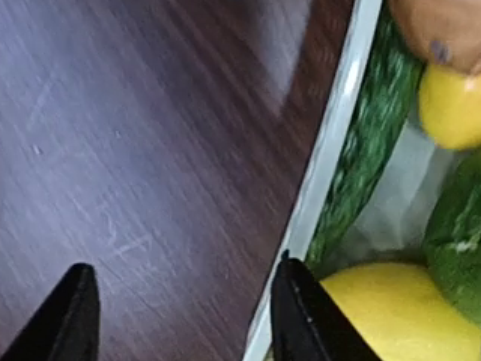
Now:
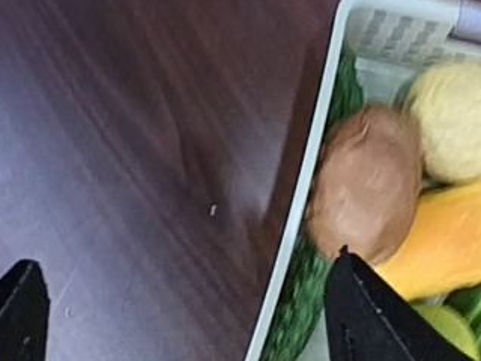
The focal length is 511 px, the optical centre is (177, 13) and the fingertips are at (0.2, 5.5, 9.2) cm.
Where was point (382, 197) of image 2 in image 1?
out of view
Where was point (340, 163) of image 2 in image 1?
out of view
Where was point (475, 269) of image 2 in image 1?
out of view
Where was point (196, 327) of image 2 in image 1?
[212, 167]
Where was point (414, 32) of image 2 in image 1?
out of view
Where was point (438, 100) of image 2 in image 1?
out of view
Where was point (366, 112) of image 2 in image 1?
out of view
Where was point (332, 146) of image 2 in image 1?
out of view
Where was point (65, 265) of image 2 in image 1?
[33, 82]
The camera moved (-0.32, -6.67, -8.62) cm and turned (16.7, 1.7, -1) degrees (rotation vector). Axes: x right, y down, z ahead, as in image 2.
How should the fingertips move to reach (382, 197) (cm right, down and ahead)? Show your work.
Same point in image 1: out of view, so can't triangulate
Depth by eye: about 20.5 cm
Right of the camera: about 9.2 cm
Down from the camera: about 8.2 cm
Offset = (right, down, depth) - fingertips = (9.2, 8.2, 20.5) - (0.2, 5.5, 9.2) = (9.0, 2.7, 11.3) cm
Is that point where the fingertips would close? no
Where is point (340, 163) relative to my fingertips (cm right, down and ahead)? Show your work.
Same point in image 1: out of view, so can't triangulate
Depth by eye: about 21.7 cm
Right of the camera: about 7.4 cm
Down from the camera: about 6.8 cm
Offset = (right, down, depth) - fingertips = (7.4, 6.8, 21.7) - (0.2, 5.5, 9.2) = (7.2, 1.3, 12.5) cm
Is that point where the fingertips would close? no
